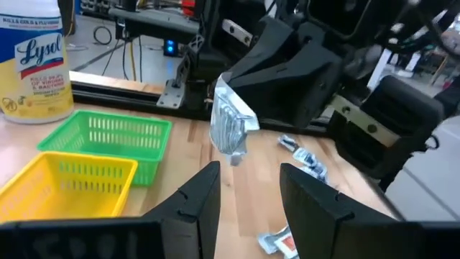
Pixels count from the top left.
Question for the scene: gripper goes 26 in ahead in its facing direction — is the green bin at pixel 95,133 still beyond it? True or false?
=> False
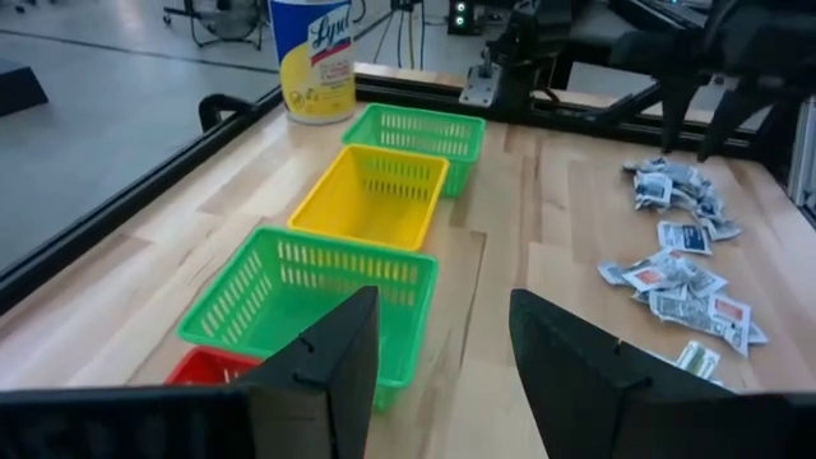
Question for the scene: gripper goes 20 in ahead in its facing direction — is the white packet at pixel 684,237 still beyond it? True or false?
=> False
